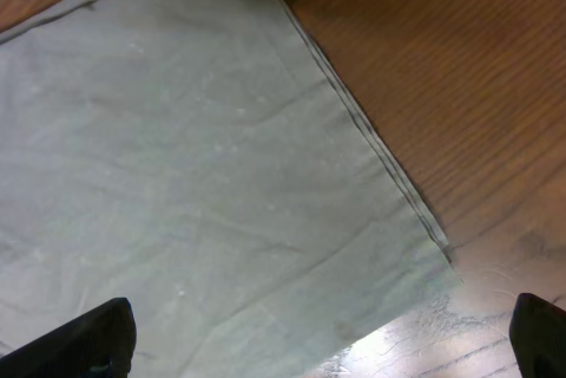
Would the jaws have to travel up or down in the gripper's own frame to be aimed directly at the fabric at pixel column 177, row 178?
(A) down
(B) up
A
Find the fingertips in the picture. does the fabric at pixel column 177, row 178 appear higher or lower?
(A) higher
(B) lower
A
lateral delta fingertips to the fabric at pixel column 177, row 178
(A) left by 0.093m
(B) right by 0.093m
A
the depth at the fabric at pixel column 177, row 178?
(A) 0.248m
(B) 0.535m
A
